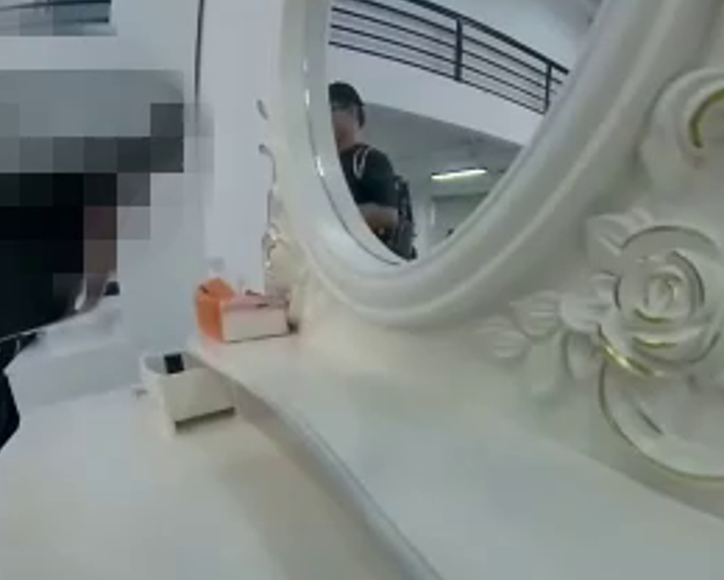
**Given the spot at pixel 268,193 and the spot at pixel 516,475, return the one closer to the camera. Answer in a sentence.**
That's the spot at pixel 516,475.

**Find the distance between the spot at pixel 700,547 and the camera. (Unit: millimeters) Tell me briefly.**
Somewhere near 115 mm.

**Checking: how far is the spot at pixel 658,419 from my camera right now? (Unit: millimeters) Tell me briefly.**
164 mm from the camera.

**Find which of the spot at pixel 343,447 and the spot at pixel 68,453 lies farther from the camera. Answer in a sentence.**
That's the spot at pixel 68,453.

